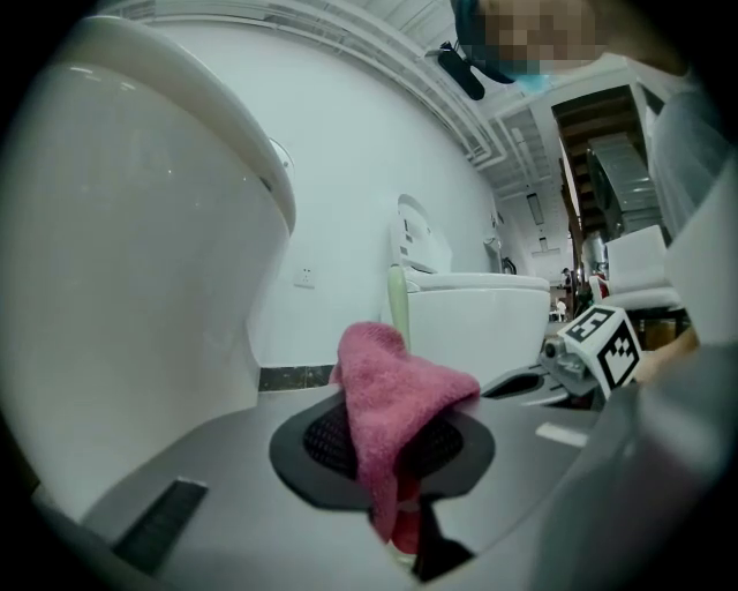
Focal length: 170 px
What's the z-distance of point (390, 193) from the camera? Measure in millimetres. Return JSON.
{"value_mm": 955}
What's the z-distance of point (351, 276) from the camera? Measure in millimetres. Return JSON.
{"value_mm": 772}
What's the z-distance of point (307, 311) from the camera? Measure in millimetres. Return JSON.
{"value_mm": 655}
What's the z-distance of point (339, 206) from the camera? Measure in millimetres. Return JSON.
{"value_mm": 762}
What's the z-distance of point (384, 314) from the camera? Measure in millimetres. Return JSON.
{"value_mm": 754}
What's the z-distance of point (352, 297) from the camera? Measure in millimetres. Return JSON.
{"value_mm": 769}
